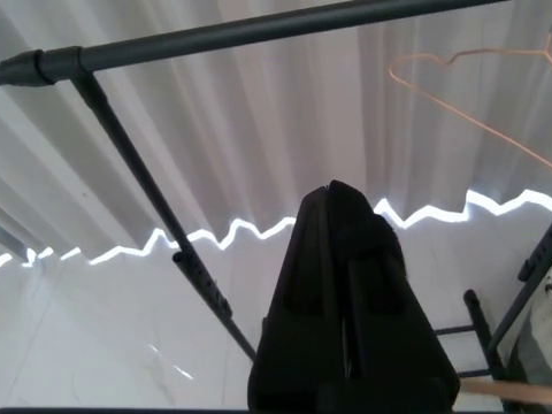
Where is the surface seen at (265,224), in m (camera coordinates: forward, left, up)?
(1.552, 0.040, -0.073)

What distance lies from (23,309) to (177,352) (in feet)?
2.384

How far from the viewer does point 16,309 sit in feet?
5.277

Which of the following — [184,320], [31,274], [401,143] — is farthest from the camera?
[31,274]

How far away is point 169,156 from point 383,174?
733mm

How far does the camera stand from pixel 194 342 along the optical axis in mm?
1389

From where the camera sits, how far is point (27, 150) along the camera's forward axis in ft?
3.937

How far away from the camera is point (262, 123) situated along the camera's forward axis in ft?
3.836

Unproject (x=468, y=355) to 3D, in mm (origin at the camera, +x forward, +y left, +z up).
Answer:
(1183, -630, -486)

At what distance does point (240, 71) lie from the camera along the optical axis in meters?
1.030

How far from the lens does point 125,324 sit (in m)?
1.480

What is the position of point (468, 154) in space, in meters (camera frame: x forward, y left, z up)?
(1.232, -0.653, 0.177)

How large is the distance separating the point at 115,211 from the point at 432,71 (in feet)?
3.940

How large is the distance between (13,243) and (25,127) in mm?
740

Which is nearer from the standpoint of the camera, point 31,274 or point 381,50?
point 381,50

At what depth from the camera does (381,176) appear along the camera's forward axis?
132.0cm

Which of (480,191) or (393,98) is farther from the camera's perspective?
(480,191)

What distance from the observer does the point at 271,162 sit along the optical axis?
4.239 feet

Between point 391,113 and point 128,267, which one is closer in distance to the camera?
point 391,113

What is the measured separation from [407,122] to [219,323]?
969 millimetres

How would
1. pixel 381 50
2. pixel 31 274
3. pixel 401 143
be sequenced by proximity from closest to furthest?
pixel 381 50
pixel 401 143
pixel 31 274

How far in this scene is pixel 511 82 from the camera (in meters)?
1.031

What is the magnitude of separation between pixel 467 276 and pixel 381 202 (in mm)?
414
